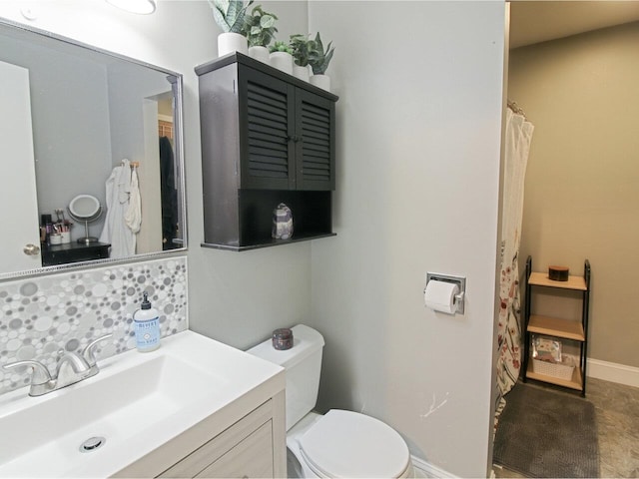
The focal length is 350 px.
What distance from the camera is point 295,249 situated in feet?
5.98

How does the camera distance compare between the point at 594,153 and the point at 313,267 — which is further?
the point at 594,153

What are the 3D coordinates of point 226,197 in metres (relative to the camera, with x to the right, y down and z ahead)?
(-0.35, -0.16, 1.30)

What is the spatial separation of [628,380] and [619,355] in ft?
0.57

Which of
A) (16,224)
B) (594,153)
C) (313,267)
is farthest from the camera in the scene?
(594,153)

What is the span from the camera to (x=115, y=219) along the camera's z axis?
3.70 feet

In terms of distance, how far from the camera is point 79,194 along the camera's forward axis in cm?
105

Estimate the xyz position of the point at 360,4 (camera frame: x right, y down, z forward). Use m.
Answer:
(0.19, -1.10, 1.63)

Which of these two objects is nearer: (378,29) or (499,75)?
(499,75)

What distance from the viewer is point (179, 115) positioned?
1269 millimetres

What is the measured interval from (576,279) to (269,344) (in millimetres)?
2333

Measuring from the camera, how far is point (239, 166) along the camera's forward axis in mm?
1234

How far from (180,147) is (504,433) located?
7.43 feet

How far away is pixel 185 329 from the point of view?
4.40 ft

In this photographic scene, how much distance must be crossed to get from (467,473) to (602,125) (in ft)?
7.96

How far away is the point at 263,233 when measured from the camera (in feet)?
5.24

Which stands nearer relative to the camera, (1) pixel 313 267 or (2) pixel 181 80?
(2) pixel 181 80

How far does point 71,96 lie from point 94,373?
0.82 metres

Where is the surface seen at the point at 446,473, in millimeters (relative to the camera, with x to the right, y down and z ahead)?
(581, 1069, 1592)

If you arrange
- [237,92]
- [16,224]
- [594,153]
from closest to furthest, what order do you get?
[16,224], [237,92], [594,153]

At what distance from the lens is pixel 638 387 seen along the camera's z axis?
96.0 inches

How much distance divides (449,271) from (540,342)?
5.17 ft

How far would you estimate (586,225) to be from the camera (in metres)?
2.53
